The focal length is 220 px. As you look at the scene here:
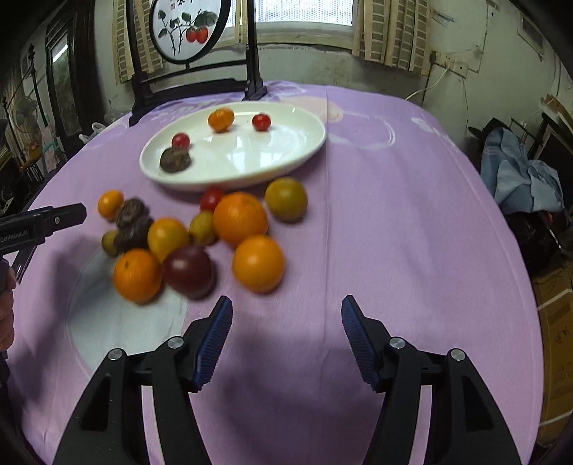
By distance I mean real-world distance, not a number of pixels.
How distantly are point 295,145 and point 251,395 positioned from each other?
0.284 meters

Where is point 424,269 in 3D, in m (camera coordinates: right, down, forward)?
(0.119, 0.023, 0.165)

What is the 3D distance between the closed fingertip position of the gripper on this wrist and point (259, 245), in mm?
45

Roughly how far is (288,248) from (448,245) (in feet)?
0.535

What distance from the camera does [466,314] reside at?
0.447 ft

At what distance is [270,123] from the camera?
1.062 ft

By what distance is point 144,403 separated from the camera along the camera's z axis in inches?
4.00

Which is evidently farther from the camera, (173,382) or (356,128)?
(356,128)

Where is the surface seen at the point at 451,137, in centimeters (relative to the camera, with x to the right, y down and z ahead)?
(90.7, -59.2, 86.7)

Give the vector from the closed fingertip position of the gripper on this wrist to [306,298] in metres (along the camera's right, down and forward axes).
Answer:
(0.013, 0.004, 0.029)

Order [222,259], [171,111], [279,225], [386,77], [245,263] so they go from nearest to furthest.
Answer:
[245,263], [222,259], [279,225], [171,111], [386,77]

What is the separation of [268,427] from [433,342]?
13.1 centimetres

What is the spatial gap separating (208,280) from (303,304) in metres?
0.070

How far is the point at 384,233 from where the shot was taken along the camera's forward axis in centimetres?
19.1

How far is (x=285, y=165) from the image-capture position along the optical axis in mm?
203

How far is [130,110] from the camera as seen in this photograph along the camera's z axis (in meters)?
1.009

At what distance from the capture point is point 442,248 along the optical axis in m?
0.178

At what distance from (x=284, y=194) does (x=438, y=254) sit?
0.156 m

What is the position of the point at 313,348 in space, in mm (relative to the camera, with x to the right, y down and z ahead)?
(18, 70, 135)

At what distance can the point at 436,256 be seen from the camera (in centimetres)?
17.3

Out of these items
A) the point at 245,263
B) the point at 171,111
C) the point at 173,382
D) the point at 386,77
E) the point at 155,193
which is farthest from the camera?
the point at 386,77

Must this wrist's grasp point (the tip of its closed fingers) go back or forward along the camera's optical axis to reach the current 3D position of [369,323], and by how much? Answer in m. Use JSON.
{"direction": "back", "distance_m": 0.040}

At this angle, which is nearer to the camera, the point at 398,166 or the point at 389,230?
the point at 389,230

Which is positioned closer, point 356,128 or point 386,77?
point 356,128

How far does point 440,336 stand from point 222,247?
0.196 meters

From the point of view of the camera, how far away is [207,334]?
8.2 centimetres

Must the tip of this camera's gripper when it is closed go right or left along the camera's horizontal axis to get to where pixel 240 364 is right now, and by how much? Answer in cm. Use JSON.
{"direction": "left", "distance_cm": 3.2}
